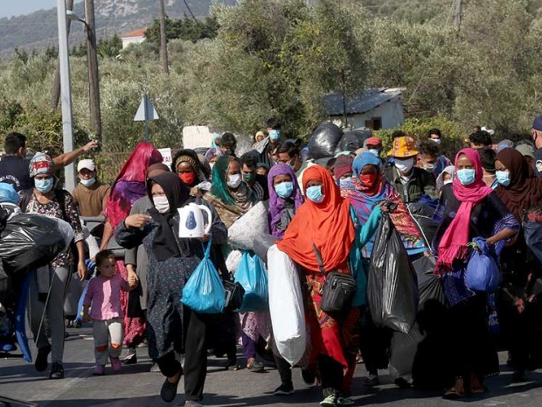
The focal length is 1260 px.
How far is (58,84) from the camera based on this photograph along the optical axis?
114ft

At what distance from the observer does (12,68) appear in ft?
235

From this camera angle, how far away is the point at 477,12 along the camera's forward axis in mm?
60366

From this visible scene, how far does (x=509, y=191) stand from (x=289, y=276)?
7.98ft

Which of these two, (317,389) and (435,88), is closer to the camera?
(317,389)

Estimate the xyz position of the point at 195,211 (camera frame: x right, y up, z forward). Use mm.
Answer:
(-527, -55, 8808)

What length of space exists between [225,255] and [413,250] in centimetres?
194

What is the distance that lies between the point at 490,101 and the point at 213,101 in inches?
612

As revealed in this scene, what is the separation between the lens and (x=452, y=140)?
45965 millimetres

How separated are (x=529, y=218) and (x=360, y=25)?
1510 inches

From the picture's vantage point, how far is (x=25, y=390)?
10.2 metres

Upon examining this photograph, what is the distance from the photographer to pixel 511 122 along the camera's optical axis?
54254 millimetres

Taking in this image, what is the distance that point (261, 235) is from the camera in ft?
30.3

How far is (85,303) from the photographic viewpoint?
1120 centimetres

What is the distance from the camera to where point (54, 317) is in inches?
422

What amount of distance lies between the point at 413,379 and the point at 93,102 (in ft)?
68.8

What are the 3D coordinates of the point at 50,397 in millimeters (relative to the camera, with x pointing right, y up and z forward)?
(-1721, -1514, 9859)

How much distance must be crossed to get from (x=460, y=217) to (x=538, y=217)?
81 cm

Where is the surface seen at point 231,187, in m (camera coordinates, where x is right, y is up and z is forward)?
(-0.35, 0.14, 11.14)

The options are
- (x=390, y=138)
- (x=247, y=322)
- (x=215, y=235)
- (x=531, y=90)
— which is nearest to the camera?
(x=215, y=235)

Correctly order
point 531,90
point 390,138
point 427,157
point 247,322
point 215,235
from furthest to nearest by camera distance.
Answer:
point 531,90 > point 390,138 > point 427,157 > point 247,322 > point 215,235

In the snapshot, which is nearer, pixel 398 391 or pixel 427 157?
pixel 398 391

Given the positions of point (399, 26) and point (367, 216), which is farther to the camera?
point (399, 26)
